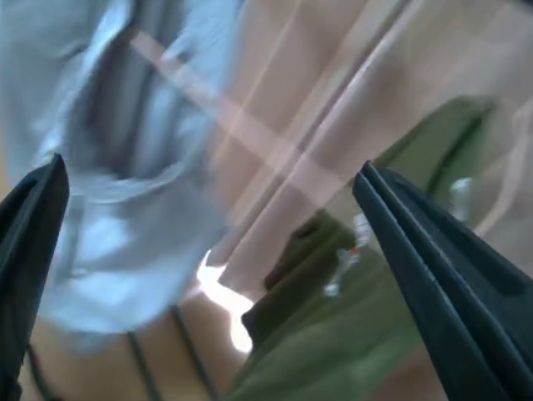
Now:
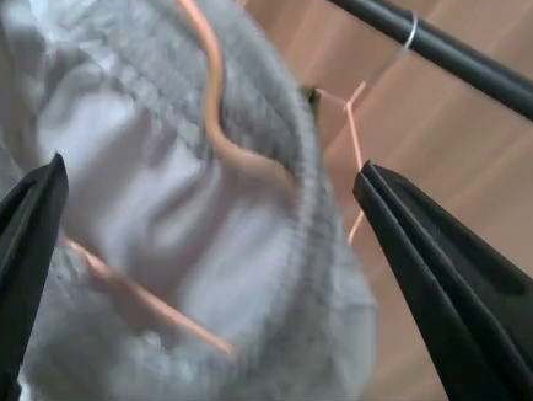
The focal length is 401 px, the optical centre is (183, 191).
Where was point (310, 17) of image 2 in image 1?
[496, 21]
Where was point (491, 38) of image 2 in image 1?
out of view
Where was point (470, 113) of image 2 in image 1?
out of view
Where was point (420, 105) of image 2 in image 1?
out of view
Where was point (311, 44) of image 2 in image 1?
[491, 51]
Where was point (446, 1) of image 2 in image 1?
out of view
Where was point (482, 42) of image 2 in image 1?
out of view
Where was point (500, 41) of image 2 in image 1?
out of view
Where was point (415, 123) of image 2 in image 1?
out of view
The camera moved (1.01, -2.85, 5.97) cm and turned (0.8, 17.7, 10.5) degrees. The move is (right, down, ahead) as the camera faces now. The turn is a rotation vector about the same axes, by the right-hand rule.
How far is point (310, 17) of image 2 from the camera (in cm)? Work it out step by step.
Match in image 1: (496, 21)
Lens distortion: too large to triangulate
Depth by eye: about 61.7 cm
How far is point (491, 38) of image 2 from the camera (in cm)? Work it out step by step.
Match in image 1: out of view, so can't triangulate
Depth by eye: about 49.5 cm
